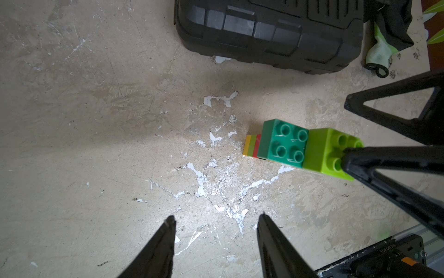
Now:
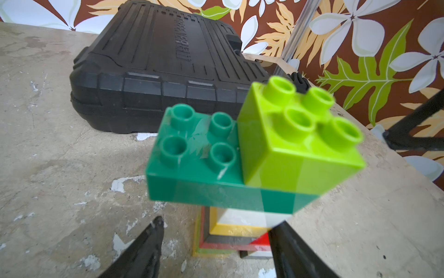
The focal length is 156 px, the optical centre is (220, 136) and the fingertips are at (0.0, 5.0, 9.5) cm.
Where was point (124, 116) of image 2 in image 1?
[216, 48]
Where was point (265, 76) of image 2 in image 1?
[358, 9]
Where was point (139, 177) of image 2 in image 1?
[219, 97]
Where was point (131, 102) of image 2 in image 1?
[225, 39]
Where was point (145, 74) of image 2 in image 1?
[242, 8]
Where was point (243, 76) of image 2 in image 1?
[334, 11]
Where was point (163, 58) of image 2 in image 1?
out of view
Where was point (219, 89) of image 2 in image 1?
[304, 34]
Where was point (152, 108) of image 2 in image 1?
[239, 46]
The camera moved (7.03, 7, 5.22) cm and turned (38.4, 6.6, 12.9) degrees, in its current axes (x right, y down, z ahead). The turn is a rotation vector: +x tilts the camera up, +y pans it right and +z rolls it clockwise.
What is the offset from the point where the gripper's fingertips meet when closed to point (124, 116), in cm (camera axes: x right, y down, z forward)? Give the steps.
In image 1: (216, 48)
Lens distortion: small
Without the rotation = (216, 48) rotated by (-38.4, -6.6, -12.9) degrees = (193, 164)
Parallax in x = 193 − 124 = 69 px
Pixels from centre = 193 − 220 = -27 px
Depth = (focal length × move right − pixels from centre × move ahead) ÷ parallax = (156 × 7.03 − (-27) × 5.22) ÷ 69 = (1096.68 − (-140.94)) ÷ 69 = 1237.62 ÷ 69 = 17.9 cm
Right of the camera = (x − centre x) × depth ÷ focal length = (124 − 220) × 17.9 ÷ 156 = -11.0 cm
Down from the camera = (y − centre y) × depth ÷ focal length = (116 − 136) × 17.9 ÷ 156 = -2.3 cm
Offset = (right, down, depth) − fingertips = (-11.0, -2.3, 17.9) − (0.0, 5.0, 9.5) = (-11.0, -7.3, 8.4) cm
If I closed now, would that point be between the fingertips? no
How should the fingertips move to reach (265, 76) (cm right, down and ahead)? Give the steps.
In image 1: (358, 9)
Lens distortion: small
Without the rotation = (358, 9) rotated by (-38.4, -6.6, -12.9) degrees = (288, 120)
Parallax in y = 120 − 76 = 44 px
Pixels from centre = 120 − 136 = -16 px
Depth = (focal length × move down − pixels from centre × move ahead) ÷ parallax = (156 × 7 − (-16) × 5.22) ÷ 44 = (1092 − (-83.52)) ÷ 44 = 1175.52 ÷ 44 = 26.7 cm
Right of the camera ≈ 7.6 cm
Down from the camera ≈ -9.5 cm
Offset = (right, down, depth) − fingertips = (7.6, -9.5, 26.7) − (0.0, 5.0, 9.5) = (7.6, -14.5, 17.2) cm
If I closed now, would that point be between the fingertips? no
